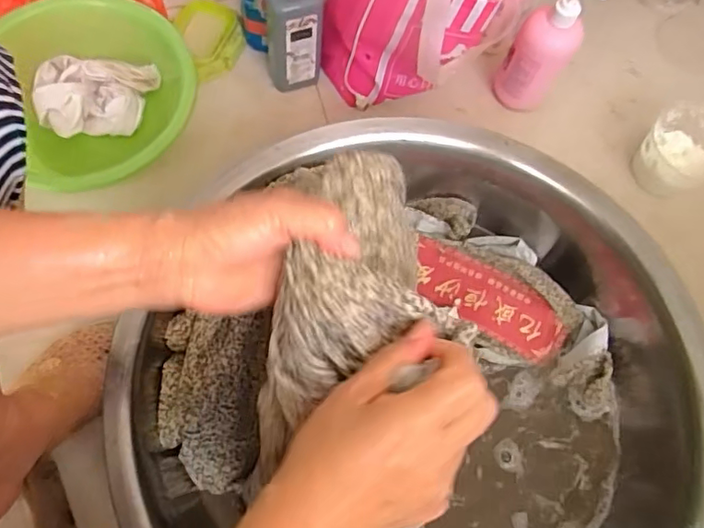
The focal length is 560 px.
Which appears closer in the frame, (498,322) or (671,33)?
(498,322)

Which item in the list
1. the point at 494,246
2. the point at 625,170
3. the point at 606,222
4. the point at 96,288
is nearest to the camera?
the point at 96,288

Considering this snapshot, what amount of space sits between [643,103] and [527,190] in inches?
13.14

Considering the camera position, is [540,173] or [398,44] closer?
[540,173]

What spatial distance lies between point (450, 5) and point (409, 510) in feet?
1.62

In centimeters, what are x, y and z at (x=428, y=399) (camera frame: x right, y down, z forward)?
(3.8, 6.9, 28.6)

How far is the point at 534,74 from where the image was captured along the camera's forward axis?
0.71 meters

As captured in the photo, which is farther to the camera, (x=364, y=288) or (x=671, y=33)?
(x=671, y=33)

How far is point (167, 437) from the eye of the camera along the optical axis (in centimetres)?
51.0

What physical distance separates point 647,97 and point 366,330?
72.3 centimetres

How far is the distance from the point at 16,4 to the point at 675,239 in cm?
89.1

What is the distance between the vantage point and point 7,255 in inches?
11.51

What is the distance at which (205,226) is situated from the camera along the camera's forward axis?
12.45 inches

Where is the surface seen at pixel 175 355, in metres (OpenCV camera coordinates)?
(-0.176, 0.091, 0.548)

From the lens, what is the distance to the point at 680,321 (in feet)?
1.81

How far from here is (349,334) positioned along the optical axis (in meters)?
0.33

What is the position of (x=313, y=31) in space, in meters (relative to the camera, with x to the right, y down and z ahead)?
(-0.047, -0.281, 0.684)

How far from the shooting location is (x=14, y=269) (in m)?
0.29

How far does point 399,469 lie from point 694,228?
2.068ft

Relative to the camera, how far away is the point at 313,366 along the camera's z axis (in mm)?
328

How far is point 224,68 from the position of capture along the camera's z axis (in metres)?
0.77

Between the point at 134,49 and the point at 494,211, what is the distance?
495 millimetres

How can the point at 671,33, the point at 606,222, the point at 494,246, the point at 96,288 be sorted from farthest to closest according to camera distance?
the point at 671,33, the point at 494,246, the point at 606,222, the point at 96,288
